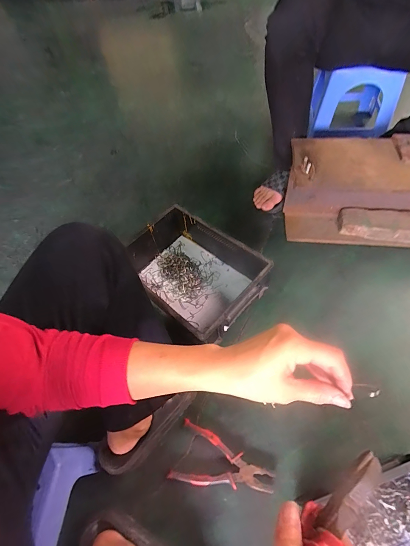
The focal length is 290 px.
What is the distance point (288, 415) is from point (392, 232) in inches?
22.03

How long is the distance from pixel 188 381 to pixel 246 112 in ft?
4.492

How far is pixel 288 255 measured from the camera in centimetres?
83.5

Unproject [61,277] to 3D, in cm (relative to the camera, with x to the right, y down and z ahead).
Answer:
(-18.7, 0.6, 37.0)

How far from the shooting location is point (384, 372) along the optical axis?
2.111ft

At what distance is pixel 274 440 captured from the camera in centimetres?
57.2

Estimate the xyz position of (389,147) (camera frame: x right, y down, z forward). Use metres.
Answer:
(0.472, -0.323, 0.740)

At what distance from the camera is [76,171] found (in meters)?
1.071

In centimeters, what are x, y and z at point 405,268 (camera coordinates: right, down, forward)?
(54.0, -1.2, 78.1)

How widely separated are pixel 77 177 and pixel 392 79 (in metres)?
1.105

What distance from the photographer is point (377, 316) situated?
0.713 metres

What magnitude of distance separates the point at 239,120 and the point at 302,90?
653 mm

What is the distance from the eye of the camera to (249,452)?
1.853 feet

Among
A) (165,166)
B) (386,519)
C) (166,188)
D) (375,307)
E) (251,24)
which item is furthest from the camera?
(251,24)

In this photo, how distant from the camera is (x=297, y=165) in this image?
728mm

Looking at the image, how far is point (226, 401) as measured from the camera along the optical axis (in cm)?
62.3

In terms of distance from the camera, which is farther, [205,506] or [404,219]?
[404,219]

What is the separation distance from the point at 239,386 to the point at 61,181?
1.096 meters

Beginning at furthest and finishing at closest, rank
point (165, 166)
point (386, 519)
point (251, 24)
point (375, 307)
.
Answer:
point (251, 24), point (165, 166), point (375, 307), point (386, 519)

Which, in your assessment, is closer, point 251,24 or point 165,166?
point 165,166

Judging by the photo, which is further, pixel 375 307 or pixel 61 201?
pixel 61 201

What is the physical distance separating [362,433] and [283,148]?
29.66 inches

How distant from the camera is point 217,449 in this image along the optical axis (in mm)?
576
